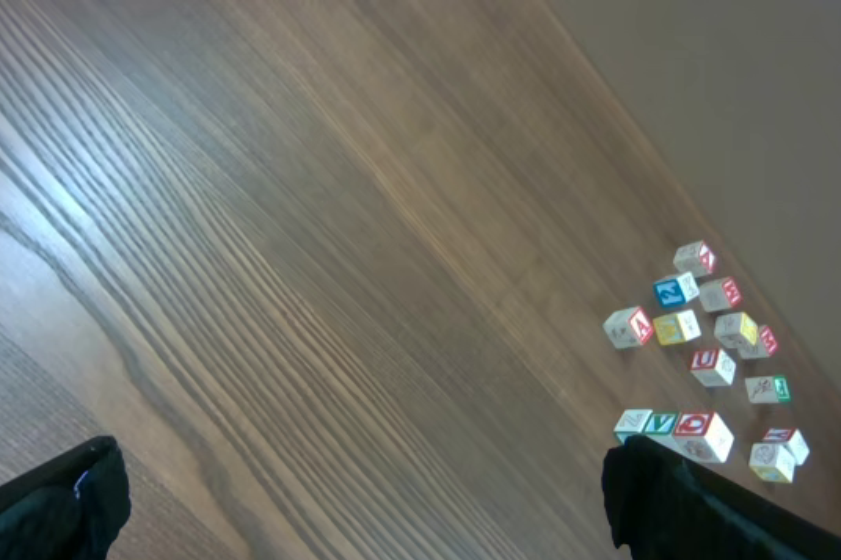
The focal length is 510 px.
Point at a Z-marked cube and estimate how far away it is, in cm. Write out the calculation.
Pixel: (703, 436)
Opposite edges: (673, 437), (733, 437)
Apparent size = 733 - 673 = 60 px
Real size ≈ 5.2 cm
Distance from the camera = focal length * real size / apparent size = 510 * 5.2 / 60 = 44.2 cm
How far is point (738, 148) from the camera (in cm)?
59.5
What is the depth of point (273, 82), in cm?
41.1
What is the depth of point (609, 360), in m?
0.512
